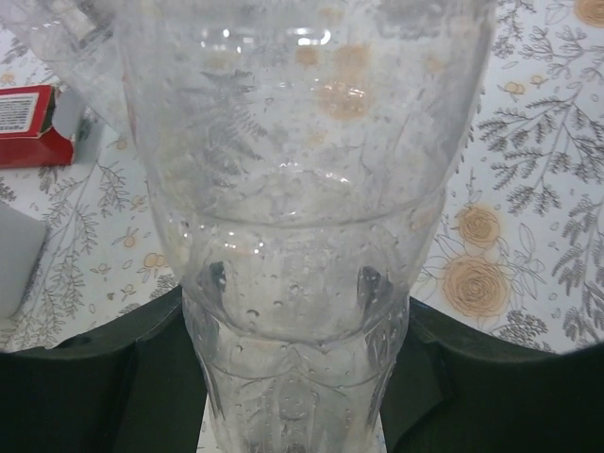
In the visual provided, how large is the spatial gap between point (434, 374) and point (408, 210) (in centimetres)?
20.2

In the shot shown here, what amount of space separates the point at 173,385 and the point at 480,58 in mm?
322

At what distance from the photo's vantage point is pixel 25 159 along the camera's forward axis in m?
0.299

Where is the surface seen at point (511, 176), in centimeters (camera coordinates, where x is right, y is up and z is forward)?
(15.3, 3.7, 25.8)

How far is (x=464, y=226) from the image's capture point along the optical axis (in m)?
0.250

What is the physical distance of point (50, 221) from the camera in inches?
11.42

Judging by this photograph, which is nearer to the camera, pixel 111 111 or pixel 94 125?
pixel 111 111

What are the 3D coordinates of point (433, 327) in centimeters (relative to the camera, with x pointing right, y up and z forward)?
(3.2, -2.2, 8.5)

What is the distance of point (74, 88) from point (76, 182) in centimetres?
8.4

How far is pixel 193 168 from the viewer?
0.281 m

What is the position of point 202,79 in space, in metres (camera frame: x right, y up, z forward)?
(-0.076, 0.123, 0.302)

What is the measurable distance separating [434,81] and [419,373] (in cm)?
26.9

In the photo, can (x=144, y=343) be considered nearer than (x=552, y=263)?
Yes

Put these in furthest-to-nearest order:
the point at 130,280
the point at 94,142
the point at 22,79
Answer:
the point at 22,79, the point at 94,142, the point at 130,280

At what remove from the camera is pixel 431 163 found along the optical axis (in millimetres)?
265

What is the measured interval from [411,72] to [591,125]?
0.441 ft

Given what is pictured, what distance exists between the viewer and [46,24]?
7.95 inches

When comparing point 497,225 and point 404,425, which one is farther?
point 497,225

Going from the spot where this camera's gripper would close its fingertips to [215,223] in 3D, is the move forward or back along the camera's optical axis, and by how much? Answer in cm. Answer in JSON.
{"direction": "forward", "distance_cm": 11.5}

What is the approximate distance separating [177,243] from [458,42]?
0.886 ft

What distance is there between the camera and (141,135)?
29.7 centimetres

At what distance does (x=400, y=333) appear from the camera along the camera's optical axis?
89mm

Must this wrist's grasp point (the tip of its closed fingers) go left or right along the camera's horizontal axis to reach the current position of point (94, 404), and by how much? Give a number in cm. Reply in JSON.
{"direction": "left", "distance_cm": 2.9}

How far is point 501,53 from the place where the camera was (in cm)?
29.4

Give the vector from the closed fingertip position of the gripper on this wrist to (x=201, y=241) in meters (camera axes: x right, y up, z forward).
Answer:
(-0.064, 0.010, 0.112)

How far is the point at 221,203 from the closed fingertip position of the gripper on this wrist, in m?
0.136

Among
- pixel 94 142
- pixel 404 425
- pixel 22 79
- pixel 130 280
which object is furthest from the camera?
pixel 22 79
